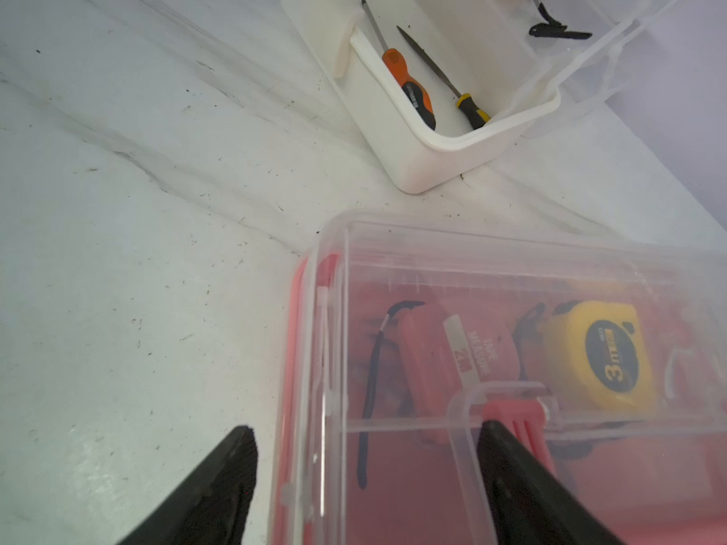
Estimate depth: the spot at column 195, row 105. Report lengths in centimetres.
25.6
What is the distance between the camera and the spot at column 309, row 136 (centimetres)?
27.3
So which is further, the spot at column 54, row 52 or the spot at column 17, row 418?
spot at column 54, row 52
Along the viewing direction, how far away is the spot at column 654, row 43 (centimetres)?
34.8
